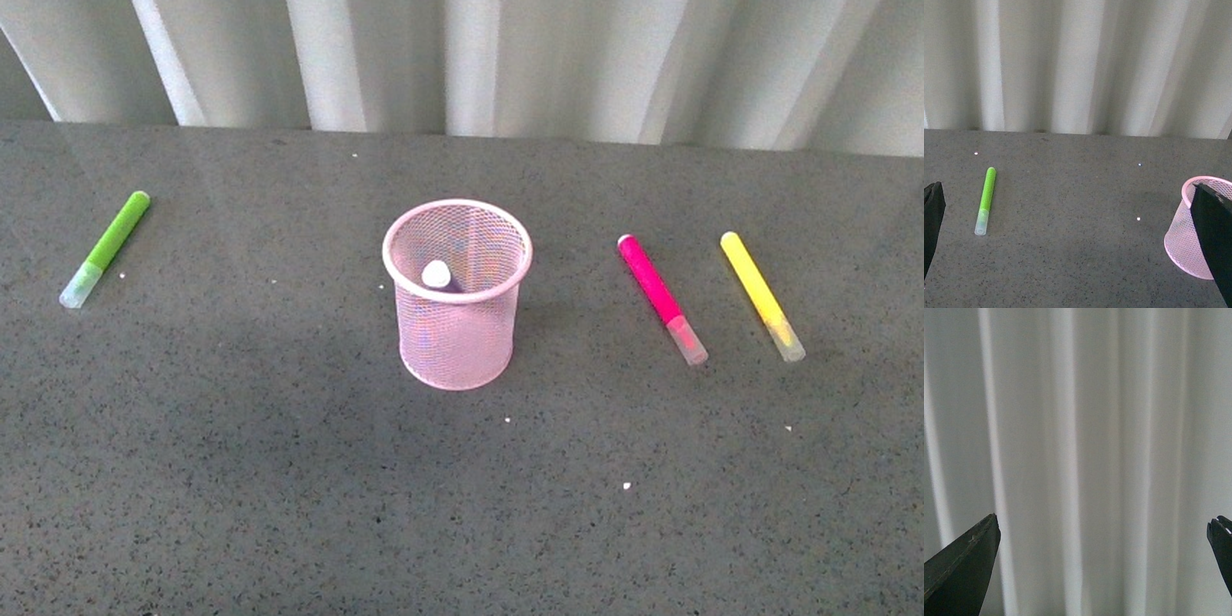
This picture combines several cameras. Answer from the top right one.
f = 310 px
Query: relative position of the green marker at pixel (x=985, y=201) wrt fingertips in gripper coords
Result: About 0.085 meters to the left, 0.259 meters down and 0.277 meters forward.
